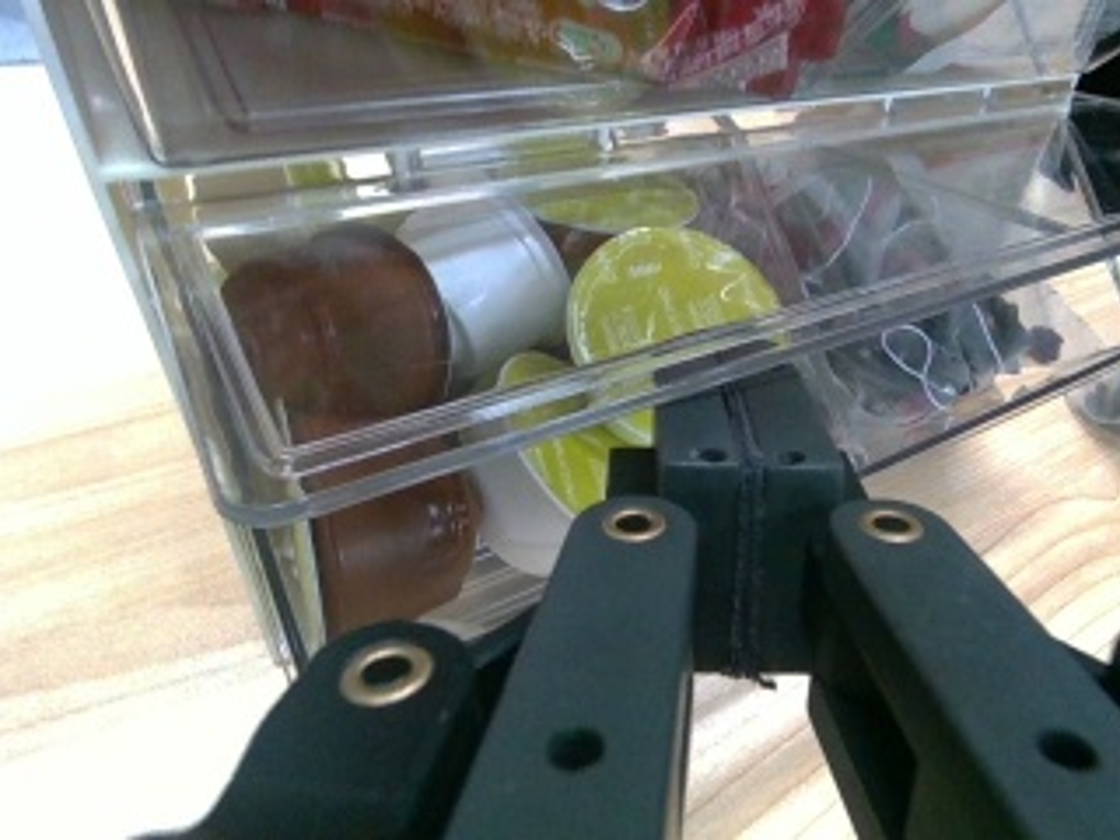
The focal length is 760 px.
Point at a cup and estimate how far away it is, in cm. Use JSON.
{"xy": [481, 243], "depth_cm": 17.7}
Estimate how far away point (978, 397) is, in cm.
22.6
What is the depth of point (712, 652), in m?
0.09
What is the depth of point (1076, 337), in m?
0.25
